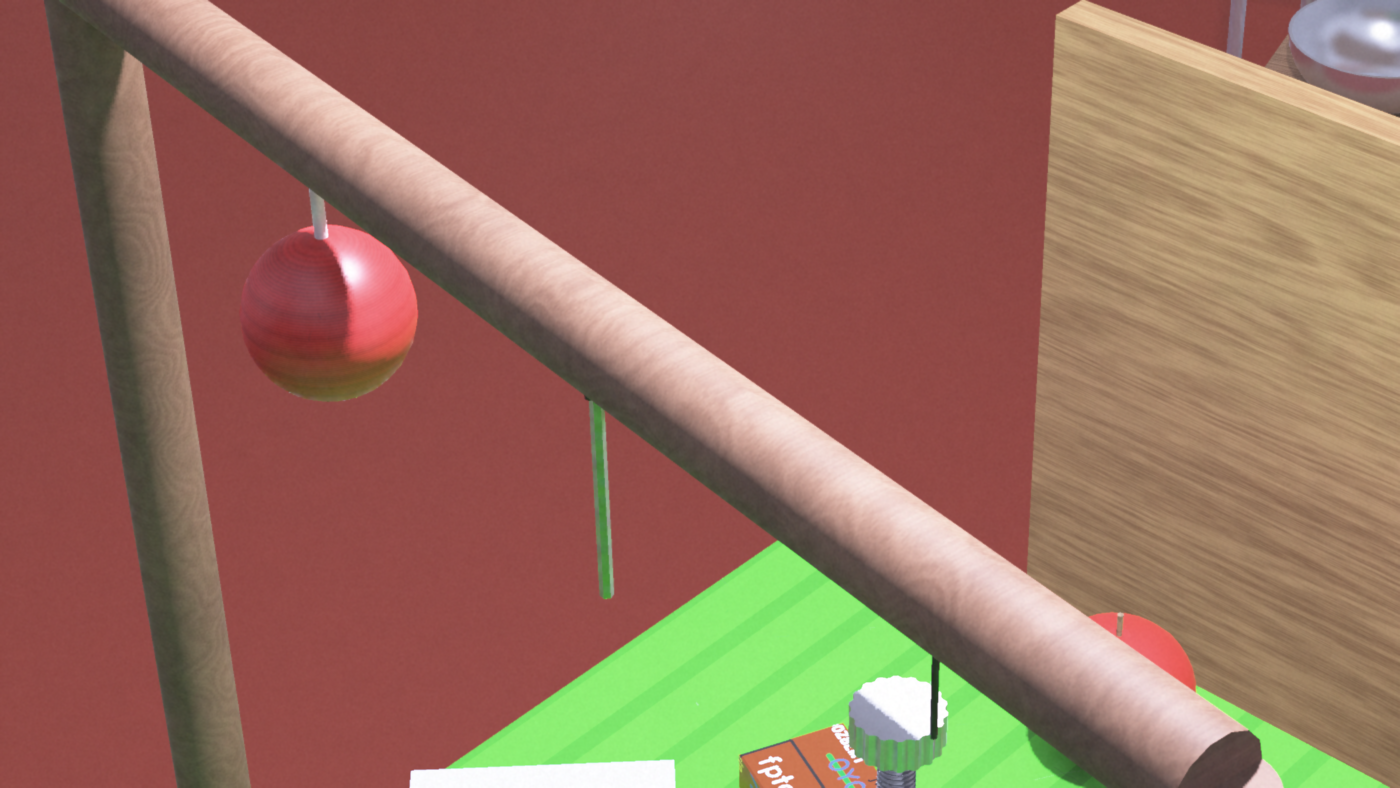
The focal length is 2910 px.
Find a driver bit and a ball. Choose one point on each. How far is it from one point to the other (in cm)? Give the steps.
Driver bit: pixel (601, 500), depth ≈ 63.1 cm
Ball: pixel (328, 314), depth ≈ 68.6 cm
Difference across the image ≈ 7.8 cm
Depth difference = 68.6 − 63.1 = 5.5 cm
Distance = √(difference across the image² + depth difference²) = √(7.8² + 5.5²) = 9.5 cm
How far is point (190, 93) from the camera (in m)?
0.70
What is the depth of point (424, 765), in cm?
230.8
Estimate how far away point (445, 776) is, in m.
1.15
